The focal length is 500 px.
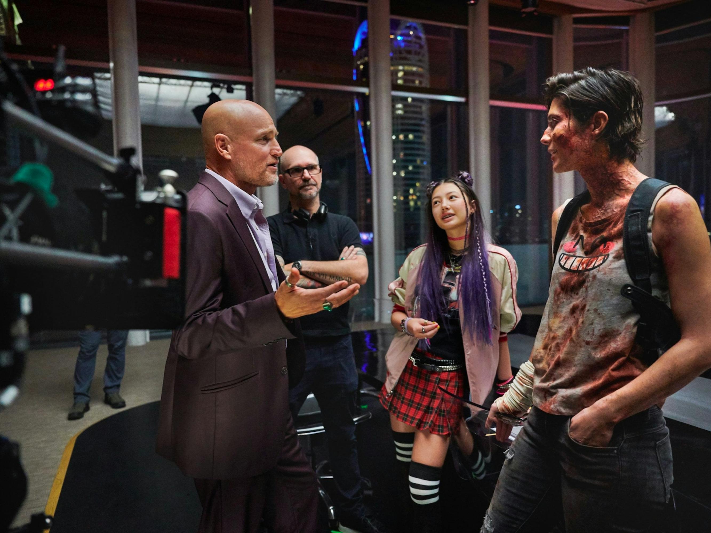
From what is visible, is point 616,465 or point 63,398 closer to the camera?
point 616,465

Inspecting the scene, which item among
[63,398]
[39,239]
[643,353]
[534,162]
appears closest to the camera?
[39,239]

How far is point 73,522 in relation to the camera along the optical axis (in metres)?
2.28

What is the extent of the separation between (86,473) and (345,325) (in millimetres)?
1737

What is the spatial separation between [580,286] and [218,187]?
981mm

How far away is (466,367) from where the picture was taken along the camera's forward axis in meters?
2.00

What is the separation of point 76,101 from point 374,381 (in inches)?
107

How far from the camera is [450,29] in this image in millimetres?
7520

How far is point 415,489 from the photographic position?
1.92 meters

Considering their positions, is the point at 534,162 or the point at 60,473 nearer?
the point at 60,473

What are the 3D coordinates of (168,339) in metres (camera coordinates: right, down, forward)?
(-2.47, 0.96, 6.54)

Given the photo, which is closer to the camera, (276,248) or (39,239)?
(39,239)

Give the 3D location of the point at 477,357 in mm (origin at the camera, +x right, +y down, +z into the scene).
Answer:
(489, 363, 1982)

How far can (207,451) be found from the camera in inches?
51.4

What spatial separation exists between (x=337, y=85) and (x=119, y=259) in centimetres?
680

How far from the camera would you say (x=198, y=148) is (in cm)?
651

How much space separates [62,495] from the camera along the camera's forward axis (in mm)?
2523

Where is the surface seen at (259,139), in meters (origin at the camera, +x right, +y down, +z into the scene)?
(-0.28, -0.37, 1.46)

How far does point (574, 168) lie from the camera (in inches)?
45.9

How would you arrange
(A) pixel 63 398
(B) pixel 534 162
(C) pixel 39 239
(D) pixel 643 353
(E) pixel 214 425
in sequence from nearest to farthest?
1. (C) pixel 39 239
2. (D) pixel 643 353
3. (E) pixel 214 425
4. (A) pixel 63 398
5. (B) pixel 534 162

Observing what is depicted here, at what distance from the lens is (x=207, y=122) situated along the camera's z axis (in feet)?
4.81

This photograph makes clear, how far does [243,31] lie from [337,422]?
5853mm

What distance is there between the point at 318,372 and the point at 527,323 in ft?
14.4
